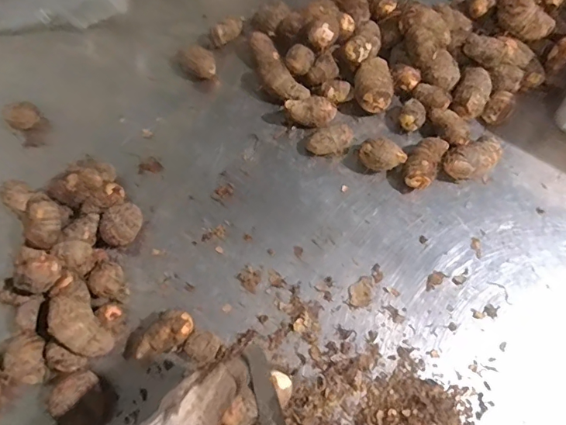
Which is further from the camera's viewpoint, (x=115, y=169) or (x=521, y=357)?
(x=115, y=169)

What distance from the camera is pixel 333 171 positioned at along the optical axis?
0.615 meters

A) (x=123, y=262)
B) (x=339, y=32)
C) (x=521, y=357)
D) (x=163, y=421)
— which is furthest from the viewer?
(x=339, y=32)

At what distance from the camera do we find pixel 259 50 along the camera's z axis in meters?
0.661

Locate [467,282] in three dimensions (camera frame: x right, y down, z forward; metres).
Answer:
(0.233, 0.088, 0.545)

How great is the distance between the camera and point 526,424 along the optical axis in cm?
47.8

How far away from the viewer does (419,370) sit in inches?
19.95

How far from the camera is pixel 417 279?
0.549 m

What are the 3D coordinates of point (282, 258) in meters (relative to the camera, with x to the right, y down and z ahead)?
(-0.001, 0.060, 0.564)

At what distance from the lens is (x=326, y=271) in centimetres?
55.5

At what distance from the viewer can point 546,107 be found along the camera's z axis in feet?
2.077

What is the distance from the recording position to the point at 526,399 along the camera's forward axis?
491 millimetres

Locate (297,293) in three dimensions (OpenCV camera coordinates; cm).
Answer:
(1.8, 10.2, 54.6)

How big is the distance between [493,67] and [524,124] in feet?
0.305

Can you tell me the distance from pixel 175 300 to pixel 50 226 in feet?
0.585

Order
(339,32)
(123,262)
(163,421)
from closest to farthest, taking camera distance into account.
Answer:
(163,421)
(123,262)
(339,32)

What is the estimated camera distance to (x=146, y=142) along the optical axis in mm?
646

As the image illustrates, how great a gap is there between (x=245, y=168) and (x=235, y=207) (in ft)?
0.203

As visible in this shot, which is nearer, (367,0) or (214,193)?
(214,193)

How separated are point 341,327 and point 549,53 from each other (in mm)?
489

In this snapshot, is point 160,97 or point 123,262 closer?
point 123,262

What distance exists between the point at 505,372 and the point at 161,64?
652 millimetres

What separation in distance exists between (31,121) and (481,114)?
662mm
